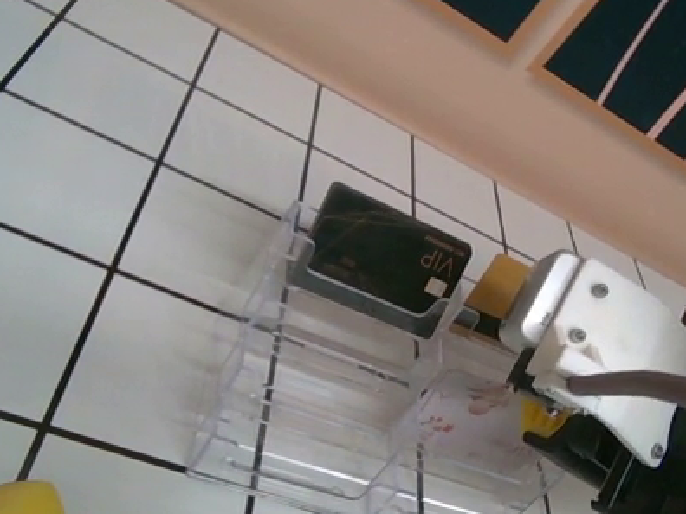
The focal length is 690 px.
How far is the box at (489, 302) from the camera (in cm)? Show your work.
True span ≈ 4.9 cm
Opposite edges: (476, 334), (510, 256)
Apparent span = √((510 − 476)² + (334 − 256)²) = 85 px
Distance from the camera = focal length × true span ÷ apparent span = 690 × 4.9 ÷ 85 = 39.8 cm
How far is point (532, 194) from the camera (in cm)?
71.5
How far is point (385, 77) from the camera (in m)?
0.648
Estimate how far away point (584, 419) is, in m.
0.295
